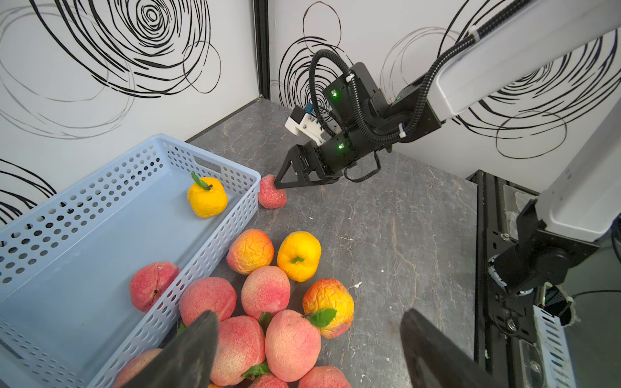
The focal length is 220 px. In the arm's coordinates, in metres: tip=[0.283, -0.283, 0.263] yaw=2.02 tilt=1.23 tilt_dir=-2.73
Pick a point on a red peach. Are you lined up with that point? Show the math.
Red peach: pixel (154, 278)
Spot straight below the gripper: (291, 378)
Gap right in the picture ≈ -0.192 m
Gap up in the picture ≈ 0.099 m
Picture right, in the arm's axes = (cos(yaw), sin(yaw)) = (cos(2.02), sin(2.02)) = (-0.434, 0.901)
Picture up, in the arm's axes = (-sin(yaw), cos(yaw)) = (-0.901, -0.434)
Move = gap right · picture right + gap up · picture up = -0.192 · (-0.434, 0.901) + 0.099 · (-0.901, -0.434) = (-0.006, -0.216) m
Goal = tip + move = (0.283, -0.283) + (-0.006, -0.216) = (0.277, -0.499) m
Distance to move = √((-0.006)² + (-0.216)²) = 0.216 m
Lined up (within 0.02 m)? 0.216 ≥ 0.02, so no
